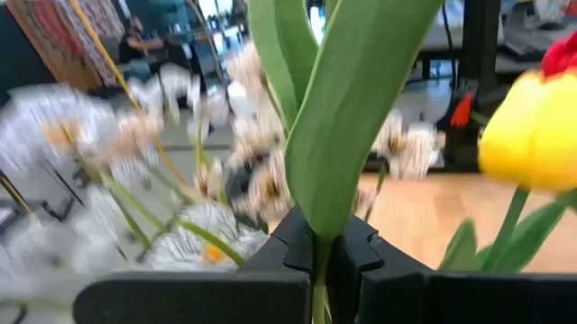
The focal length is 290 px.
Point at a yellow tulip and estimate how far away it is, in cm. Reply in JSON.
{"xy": [527, 147], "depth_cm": 11.2}
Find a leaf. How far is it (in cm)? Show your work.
Pixel: (367, 54)
Edges: (308, 87), (384, 120)
Size in pixels = √((384 − 308)² + (120 − 87)²) = 83 px
Real size ≈ 1.8 cm
Depth = focal length × real size / size in pixels = 290 × 1.8 / 83 = 6.3 cm
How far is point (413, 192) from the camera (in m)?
0.556
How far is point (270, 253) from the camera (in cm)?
6.5
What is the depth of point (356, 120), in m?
0.066
